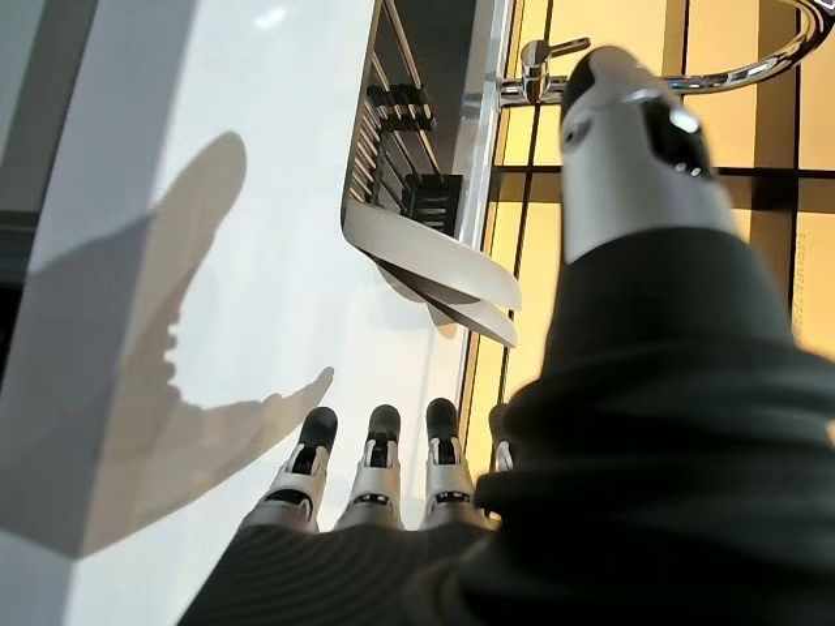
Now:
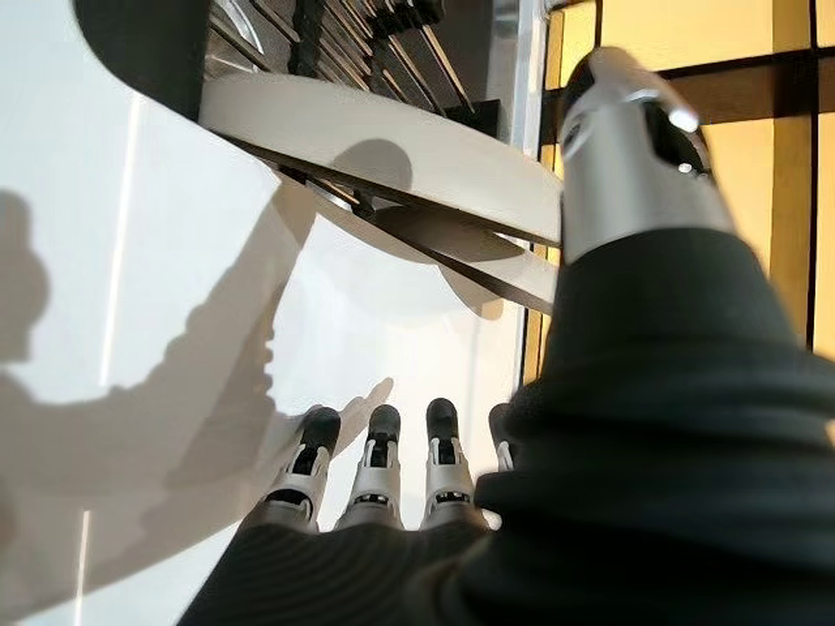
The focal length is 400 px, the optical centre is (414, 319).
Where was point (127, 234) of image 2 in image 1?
[324, 295]
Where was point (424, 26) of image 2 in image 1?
[420, 130]
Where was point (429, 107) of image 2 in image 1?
[411, 175]
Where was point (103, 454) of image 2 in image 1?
[305, 397]
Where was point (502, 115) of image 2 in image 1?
[464, 184]
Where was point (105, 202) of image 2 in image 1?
[321, 282]
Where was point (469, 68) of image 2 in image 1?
[442, 150]
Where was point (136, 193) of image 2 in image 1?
[328, 277]
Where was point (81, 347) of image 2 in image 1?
[308, 347]
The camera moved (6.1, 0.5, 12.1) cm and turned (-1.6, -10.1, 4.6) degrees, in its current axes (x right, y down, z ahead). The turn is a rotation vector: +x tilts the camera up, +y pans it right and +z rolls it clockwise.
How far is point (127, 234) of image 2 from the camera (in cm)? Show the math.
Match in image 1: (324, 295)
Lens distortion: small
With the camera's turn undone = (324, 295) rotated by (1.6, 10.1, -4.6) degrees = (394, 289)
Shift in x = 394 − 127 = 267 px
Pixels from centre = 394 − 414 = -20 px
Depth = (focal length × move right − pixels from centre × move ahead) ÷ shift = (400 × 6.1 − (-20) × 12.1) ÷ 267 = (2440 − (-242)) ÷ 267 = 2682 ÷ 267 = 10.0 cm
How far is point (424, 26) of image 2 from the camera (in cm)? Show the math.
Match in image 1: (420, 130)
Lens distortion: small
With the camera's turn undone = (420, 130) rotated by (1.6, 10.1, -4.6) degrees = (476, 110)
Shift in y = 110 − 26 = 84 px
Pixels from centre = 110 − 319 = -209 px
Depth = (focal length × move down − pixels from centre × move ahead) ÷ shift = (400 × 0.5 − (-209) × 12.1) ÷ 84 = (200 − (-2528.9)) ÷ 84 = 2728.9 ÷ 84 = 32.5 cm
